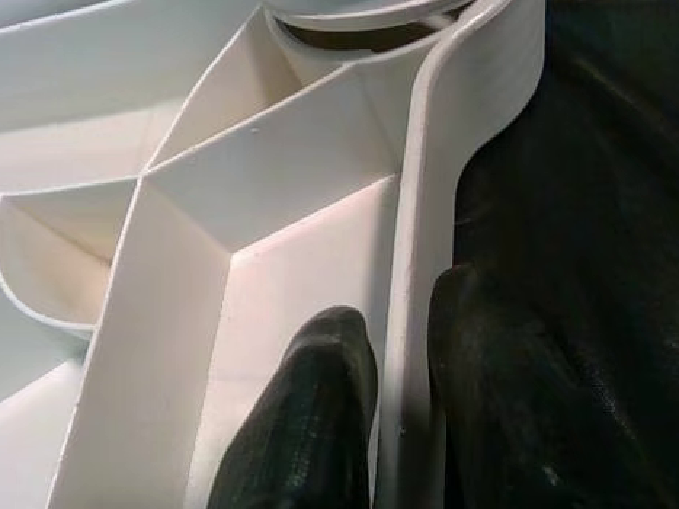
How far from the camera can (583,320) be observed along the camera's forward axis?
0.396 ft

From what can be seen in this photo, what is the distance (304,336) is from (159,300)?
0.068 metres

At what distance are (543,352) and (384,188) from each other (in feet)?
0.293

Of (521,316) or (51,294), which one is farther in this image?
(51,294)

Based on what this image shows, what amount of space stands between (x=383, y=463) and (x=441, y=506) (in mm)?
19

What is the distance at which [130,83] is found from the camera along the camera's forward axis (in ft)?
0.722

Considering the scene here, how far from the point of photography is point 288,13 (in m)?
0.138

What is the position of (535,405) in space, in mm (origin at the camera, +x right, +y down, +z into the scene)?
(21, 16, 62)

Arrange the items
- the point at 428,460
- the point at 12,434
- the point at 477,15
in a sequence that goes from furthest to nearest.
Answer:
the point at 12,434 > the point at 477,15 > the point at 428,460

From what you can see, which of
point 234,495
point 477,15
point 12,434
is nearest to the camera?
point 234,495

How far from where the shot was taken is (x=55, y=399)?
0.543 ft

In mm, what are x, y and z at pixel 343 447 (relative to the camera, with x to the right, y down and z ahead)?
(1, 22, 67)

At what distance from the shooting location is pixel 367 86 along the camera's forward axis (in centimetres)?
13.3

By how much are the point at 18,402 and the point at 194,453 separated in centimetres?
6.7

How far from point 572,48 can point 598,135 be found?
3.5cm

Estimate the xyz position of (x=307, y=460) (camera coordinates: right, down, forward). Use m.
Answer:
(-0.003, 0.022, 0.063)

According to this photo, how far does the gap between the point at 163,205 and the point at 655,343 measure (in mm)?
115

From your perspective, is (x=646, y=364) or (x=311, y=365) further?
(x=646, y=364)

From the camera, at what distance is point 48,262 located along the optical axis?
15.9 cm

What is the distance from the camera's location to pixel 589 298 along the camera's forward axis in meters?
0.123

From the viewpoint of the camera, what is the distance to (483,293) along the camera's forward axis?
0.083 m

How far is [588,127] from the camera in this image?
0.146 m

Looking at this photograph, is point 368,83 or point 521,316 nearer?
point 521,316
